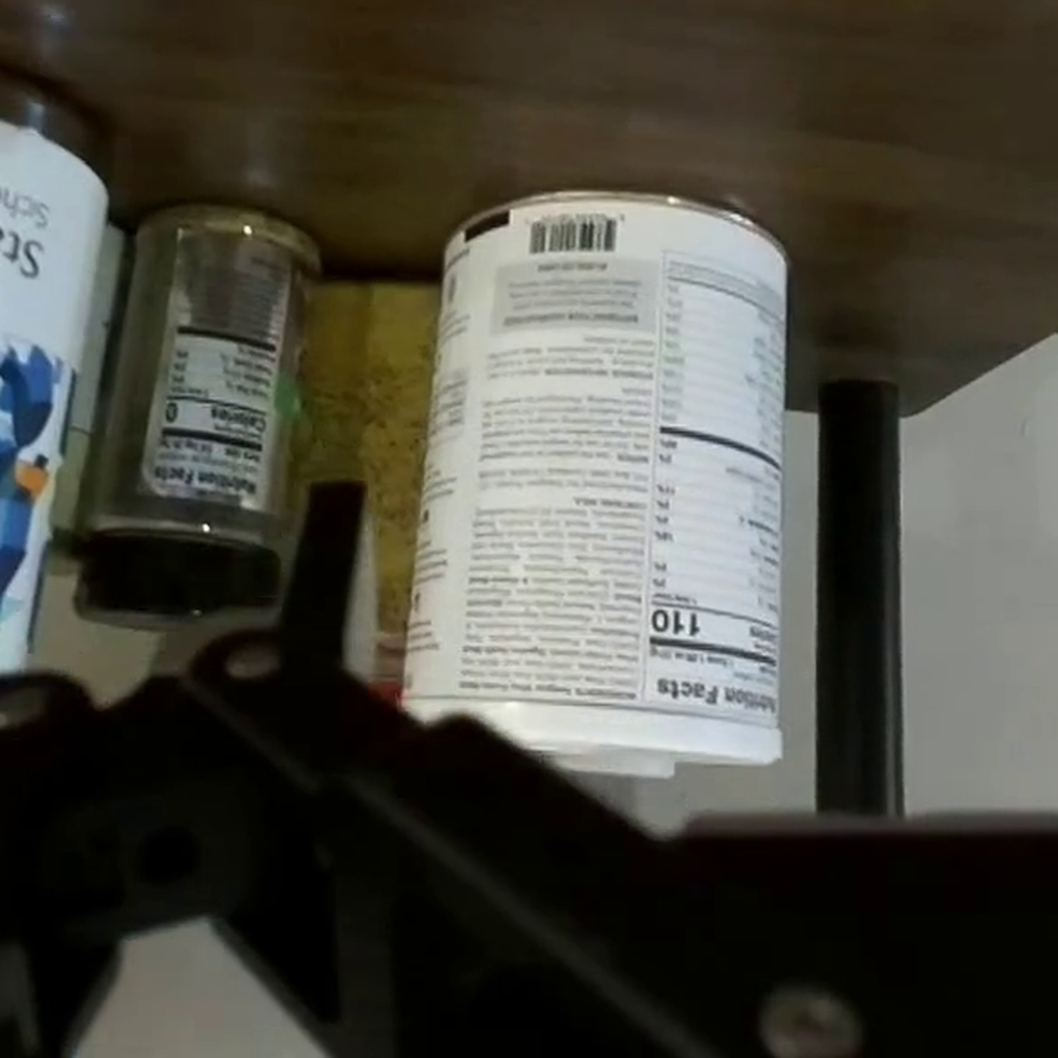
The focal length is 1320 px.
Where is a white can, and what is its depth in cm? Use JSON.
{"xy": [600, 486], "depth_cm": 33.0}
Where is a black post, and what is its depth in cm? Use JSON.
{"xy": [856, 663], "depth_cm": 46.5}
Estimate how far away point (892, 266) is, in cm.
39.4
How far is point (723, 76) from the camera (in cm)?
29.4
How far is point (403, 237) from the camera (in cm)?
39.7
